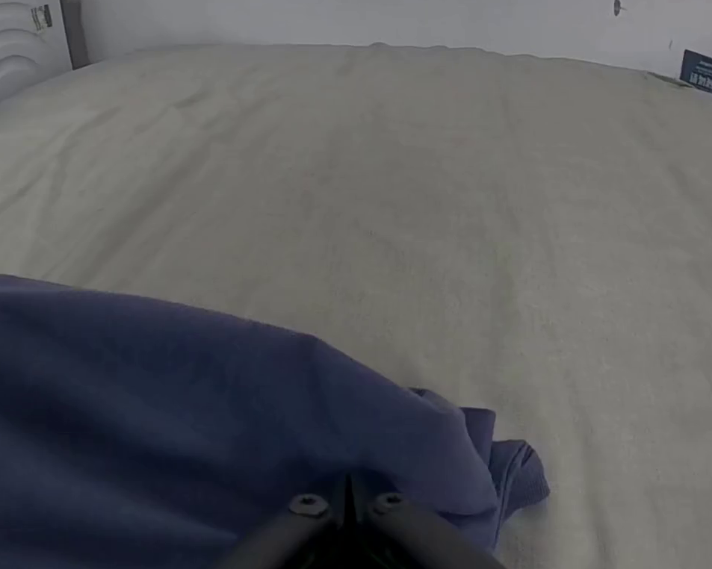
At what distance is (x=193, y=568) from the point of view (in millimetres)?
107

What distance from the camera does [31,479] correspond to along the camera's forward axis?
0.11 meters

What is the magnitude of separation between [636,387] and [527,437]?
62 mm

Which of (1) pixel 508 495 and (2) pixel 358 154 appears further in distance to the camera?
(2) pixel 358 154

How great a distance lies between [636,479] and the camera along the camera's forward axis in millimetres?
125

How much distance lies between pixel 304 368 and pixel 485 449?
0.214ft

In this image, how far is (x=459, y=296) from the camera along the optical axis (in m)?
0.20

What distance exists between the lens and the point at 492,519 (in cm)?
11.4

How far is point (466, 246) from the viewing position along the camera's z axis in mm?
230

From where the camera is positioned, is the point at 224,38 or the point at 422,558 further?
the point at 224,38

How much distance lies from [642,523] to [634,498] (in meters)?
0.01

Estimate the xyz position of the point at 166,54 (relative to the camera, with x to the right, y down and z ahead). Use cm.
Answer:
(-46.2, -56.4, 88.1)

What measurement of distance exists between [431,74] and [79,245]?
0.52m

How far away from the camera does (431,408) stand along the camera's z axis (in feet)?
0.39

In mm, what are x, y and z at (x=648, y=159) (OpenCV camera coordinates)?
(287, -124, 344)

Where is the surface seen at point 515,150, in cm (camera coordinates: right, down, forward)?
(13.6, -11.5, 33.8)

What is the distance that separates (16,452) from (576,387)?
21.6 cm

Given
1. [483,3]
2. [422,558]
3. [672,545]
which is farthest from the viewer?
[483,3]

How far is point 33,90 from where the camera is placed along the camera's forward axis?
2.331ft

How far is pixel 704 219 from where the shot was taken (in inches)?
10.28

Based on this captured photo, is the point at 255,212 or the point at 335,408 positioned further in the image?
the point at 255,212

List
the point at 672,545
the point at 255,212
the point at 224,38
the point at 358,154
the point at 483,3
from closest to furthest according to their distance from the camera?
the point at 672,545, the point at 255,212, the point at 358,154, the point at 483,3, the point at 224,38

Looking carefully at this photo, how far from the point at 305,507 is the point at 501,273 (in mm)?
166
